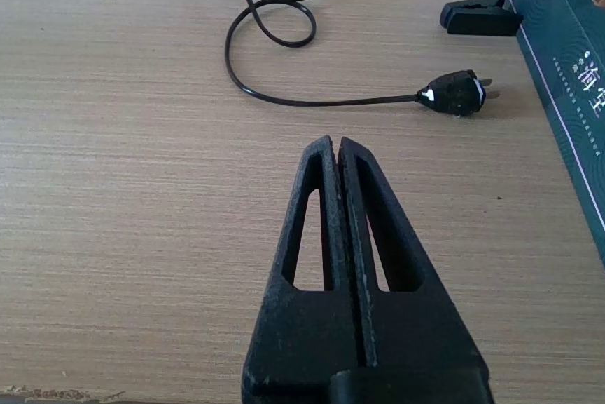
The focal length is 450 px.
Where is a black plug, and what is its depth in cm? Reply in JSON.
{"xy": [453, 95], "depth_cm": 34.4}
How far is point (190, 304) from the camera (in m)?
0.257
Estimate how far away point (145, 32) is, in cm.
39.3
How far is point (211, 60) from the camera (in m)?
0.377
